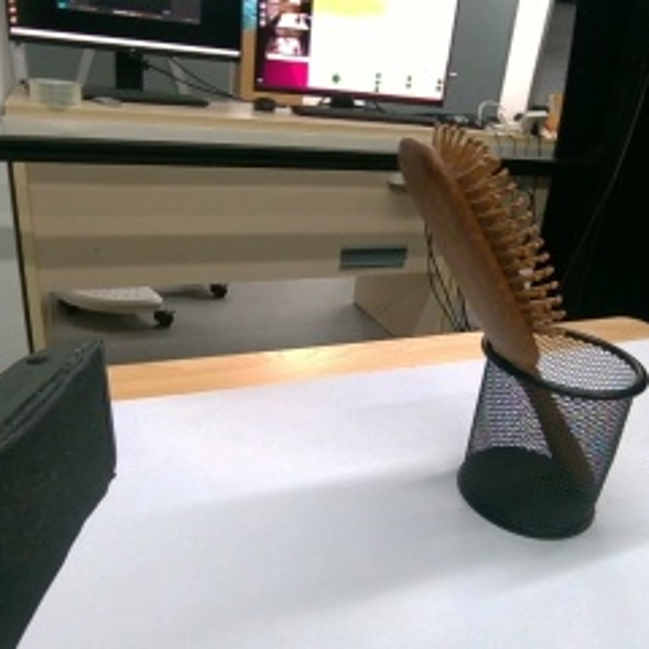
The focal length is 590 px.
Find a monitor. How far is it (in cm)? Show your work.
Location: (344, 50)
Endpoints: (255, 52), (450, 52)
Span in pixels = 450 - 255 = 195 px
Physical span ~ 60.3 cm
Distance from the camera = focal length * physical span / span in pixels = 590 * 60.3 / 195 = 182.4 cm
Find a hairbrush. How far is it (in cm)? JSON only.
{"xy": [461, 182], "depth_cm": 25.8}
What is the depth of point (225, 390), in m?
0.456
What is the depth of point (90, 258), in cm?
140.2
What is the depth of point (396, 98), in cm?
181.9
